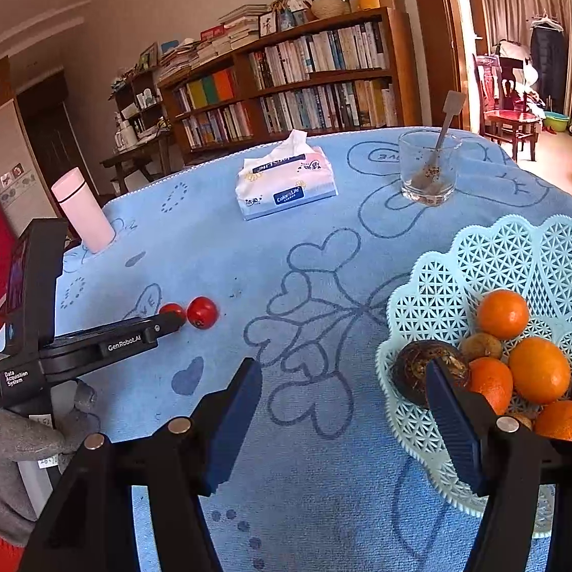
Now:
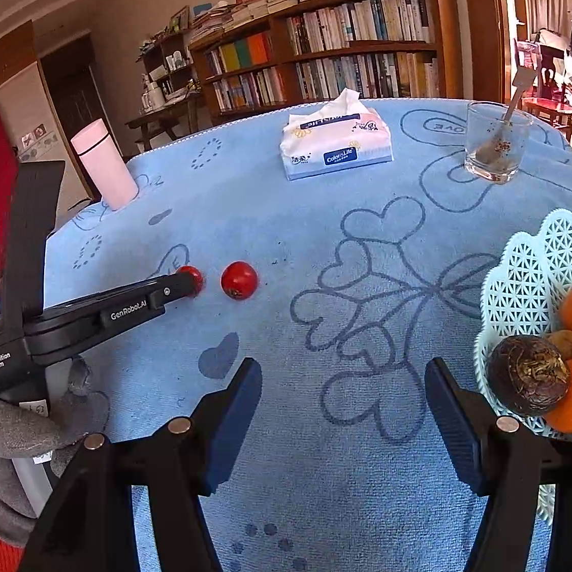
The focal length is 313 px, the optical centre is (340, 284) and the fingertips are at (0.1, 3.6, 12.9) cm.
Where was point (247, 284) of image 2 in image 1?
[208, 316]
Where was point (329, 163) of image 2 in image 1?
[279, 203]
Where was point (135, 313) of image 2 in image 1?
[130, 346]
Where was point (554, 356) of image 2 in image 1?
[445, 355]
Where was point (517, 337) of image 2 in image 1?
[421, 342]
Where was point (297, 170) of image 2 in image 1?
[252, 211]
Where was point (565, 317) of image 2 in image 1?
[480, 321]
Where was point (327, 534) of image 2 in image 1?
[276, 517]
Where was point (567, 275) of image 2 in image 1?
[485, 284]
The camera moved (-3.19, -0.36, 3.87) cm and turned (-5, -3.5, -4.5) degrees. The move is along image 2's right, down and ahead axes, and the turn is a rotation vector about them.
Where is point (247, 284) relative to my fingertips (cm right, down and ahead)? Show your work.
Same point in image 1: (208, 316)
Lens distortion: too large to triangulate
Depth ≈ 22.8 cm
Right of the camera = (x − centre x) × depth ÷ focal length = (247 − 340) × 22.8 ÷ 313 = -6.8 cm
Down from the camera = (y − centre y) × depth ÷ focal length = (284 − 284) × 22.8 ÷ 313 = 0.0 cm
From the fingertips = (right, down, depth) − fingertips = (-6.8, 0.0, 22.8) − (0.1, 3.6, 12.9) = (-6.9, -3.6, 9.9) cm
Would closing now pinch that exact spot? no
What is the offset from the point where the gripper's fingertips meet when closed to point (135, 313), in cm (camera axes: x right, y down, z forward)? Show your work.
Same point in image 1: (130, 346)
Lens distortion: too large to triangulate
Depth ≈ 13.4 cm
Right of the camera ≈ -10.4 cm
Down from the camera ≈ 1.5 cm
From the fingertips = (right, down, depth) − fingertips = (-10.4, 1.5, 13.4) − (0.1, 3.6, 12.9) = (-10.5, -2.1, 0.5) cm
Would closing now pinch that exact spot? no
